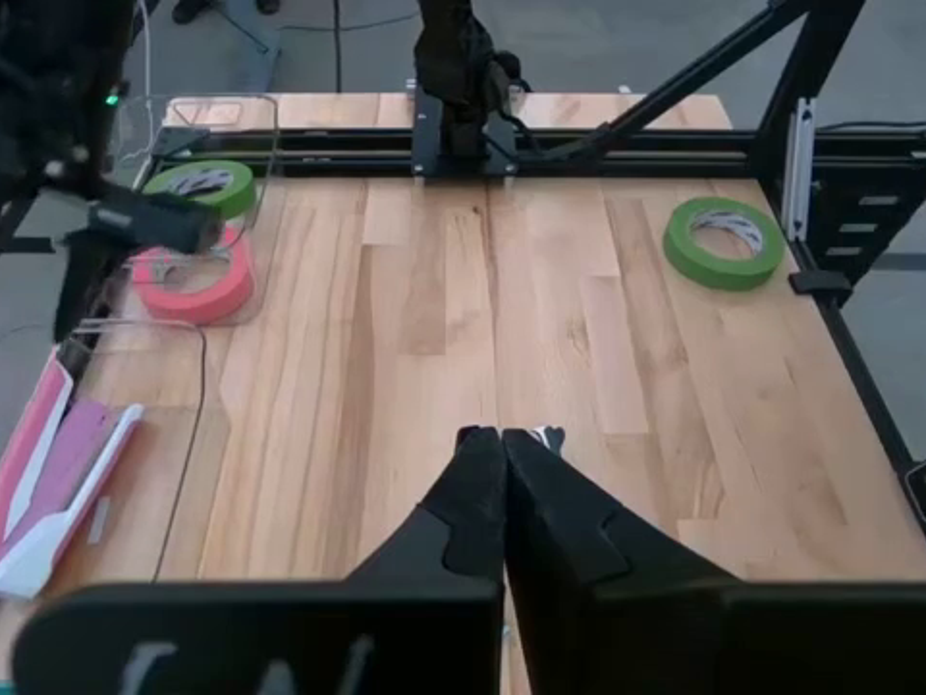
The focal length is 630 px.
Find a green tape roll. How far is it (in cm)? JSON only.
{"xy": [722, 273], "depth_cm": 64.1}
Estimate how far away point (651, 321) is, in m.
0.626
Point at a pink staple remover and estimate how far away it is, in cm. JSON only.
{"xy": [53, 470], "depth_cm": 47.4}
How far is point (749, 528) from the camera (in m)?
0.496
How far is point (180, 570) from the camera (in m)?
0.474
